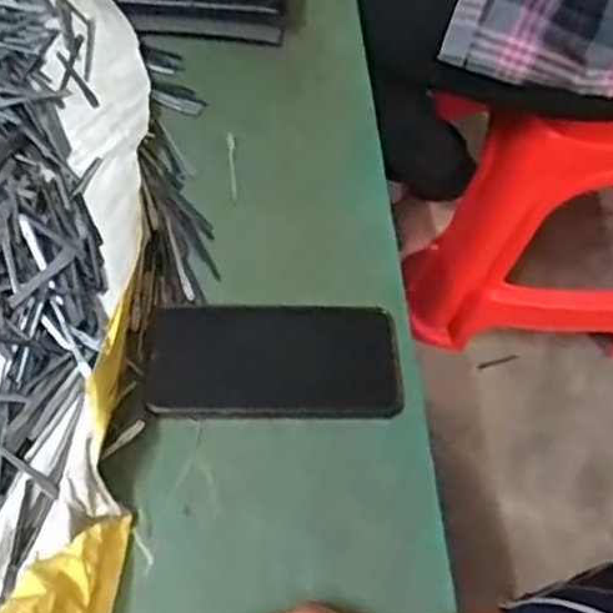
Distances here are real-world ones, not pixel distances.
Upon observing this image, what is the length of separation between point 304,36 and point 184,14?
10.8cm

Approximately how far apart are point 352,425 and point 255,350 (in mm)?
77

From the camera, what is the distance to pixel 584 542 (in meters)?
1.134

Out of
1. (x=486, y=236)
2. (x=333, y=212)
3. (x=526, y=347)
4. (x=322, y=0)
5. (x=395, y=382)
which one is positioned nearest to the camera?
(x=395, y=382)

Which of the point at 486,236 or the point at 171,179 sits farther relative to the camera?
the point at 486,236

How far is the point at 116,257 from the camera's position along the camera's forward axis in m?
0.531

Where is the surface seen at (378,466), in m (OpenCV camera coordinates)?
(0.044, 0.099, 0.491)

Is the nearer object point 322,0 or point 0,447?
point 0,447

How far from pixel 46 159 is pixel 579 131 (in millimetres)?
583

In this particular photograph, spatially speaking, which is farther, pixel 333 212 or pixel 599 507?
pixel 599 507

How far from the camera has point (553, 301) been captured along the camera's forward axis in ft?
3.640

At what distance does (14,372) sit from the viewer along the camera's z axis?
480mm

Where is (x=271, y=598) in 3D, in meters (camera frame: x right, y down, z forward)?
(-0.021, 0.164, 0.444)

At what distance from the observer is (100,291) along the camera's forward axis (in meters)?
0.516

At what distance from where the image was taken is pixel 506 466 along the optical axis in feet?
3.807

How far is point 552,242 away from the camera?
1390mm

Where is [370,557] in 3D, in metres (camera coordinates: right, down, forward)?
(0.036, 0.146, 0.464)

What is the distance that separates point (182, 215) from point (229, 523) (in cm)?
22.6

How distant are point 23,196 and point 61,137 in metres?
0.085

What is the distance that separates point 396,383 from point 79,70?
1.194ft

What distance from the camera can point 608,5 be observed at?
720 millimetres

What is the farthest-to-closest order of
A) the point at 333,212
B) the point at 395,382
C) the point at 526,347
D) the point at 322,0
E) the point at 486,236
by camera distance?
the point at 526,347
the point at 486,236
the point at 322,0
the point at 333,212
the point at 395,382

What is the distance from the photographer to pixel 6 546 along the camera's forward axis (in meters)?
0.427
